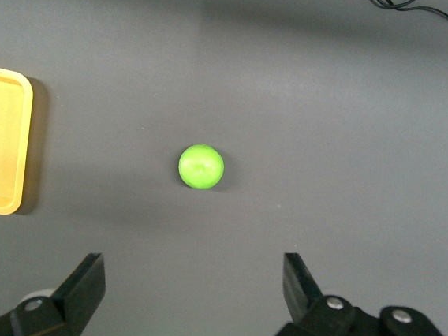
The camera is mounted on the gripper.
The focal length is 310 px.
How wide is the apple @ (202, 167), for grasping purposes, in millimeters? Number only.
76
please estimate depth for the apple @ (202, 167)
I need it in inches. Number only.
19.4
